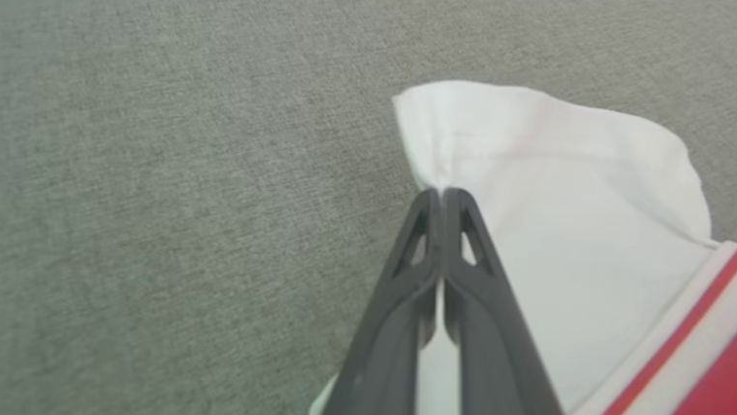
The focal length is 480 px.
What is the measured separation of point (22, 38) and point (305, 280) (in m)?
0.122

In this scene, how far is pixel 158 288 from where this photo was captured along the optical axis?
0.124 meters

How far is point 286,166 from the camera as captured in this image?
0.147m

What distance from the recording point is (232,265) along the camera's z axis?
0.424 ft

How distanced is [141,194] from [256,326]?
49mm

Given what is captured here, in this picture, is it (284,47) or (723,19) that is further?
(723,19)

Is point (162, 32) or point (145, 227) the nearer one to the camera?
point (145, 227)

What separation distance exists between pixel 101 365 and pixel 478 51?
166 mm

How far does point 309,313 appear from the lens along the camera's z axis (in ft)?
0.414

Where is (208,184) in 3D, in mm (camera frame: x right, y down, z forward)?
(-44, -7, 140)

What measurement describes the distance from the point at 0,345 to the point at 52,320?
1.0 cm

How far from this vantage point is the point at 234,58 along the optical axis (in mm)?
168

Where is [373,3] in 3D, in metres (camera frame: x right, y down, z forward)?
(0.002, -0.086, 0.199)

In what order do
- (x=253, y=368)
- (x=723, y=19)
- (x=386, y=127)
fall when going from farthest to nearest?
1. (x=723, y=19)
2. (x=386, y=127)
3. (x=253, y=368)

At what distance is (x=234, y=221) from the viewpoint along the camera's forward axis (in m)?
0.135

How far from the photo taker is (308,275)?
131 mm

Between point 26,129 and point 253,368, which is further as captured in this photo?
point 26,129

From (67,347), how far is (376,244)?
0.076m

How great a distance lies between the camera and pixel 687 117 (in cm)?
19.6

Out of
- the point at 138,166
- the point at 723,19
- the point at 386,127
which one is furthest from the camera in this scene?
the point at 723,19

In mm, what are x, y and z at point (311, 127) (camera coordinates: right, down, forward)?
(-18, -26, 157)

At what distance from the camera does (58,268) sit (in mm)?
123
